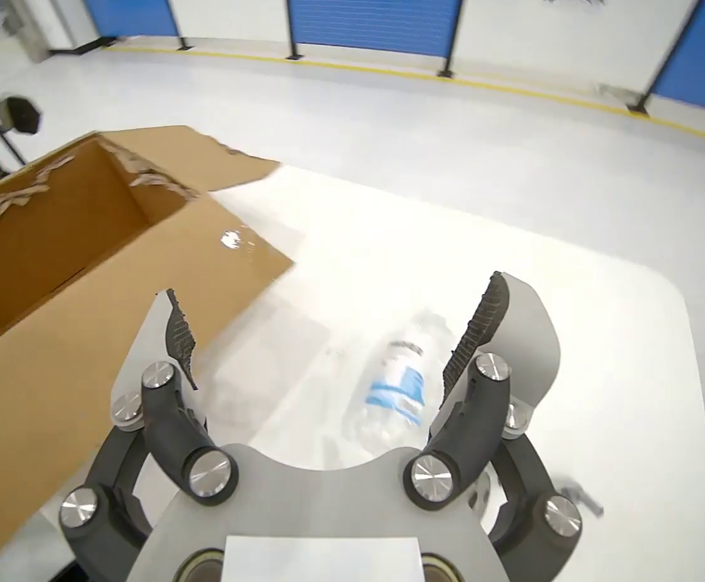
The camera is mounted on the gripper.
Q1. Is the surface at (364,91) farther from the camera than the surface at (422,166), or is it the other way around?
A1. The surface at (364,91) is further away.

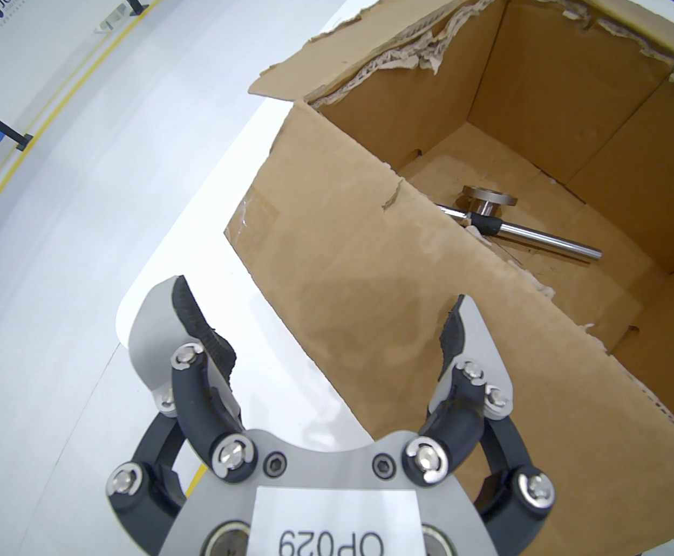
Q2. Is the surface at (428,459) farther from the camera than the surface at (444,311), or is it the other way around?
A2. The surface at (444,311) is further away.

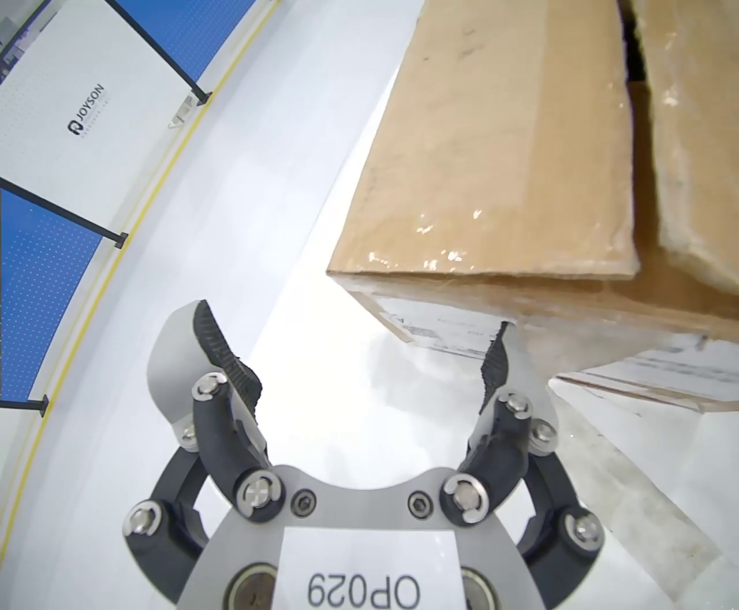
Q3. Is the surface at (350,122) farther from the camera than the surface at (276,37), or is it the other way around?
A3. The surface at (276,37) is further away.

